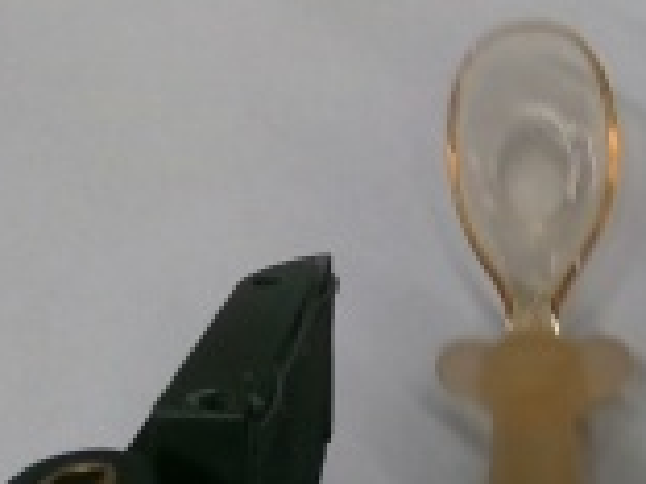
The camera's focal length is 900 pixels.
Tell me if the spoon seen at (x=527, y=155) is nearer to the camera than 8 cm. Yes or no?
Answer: No.
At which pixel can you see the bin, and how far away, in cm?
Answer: Not found.
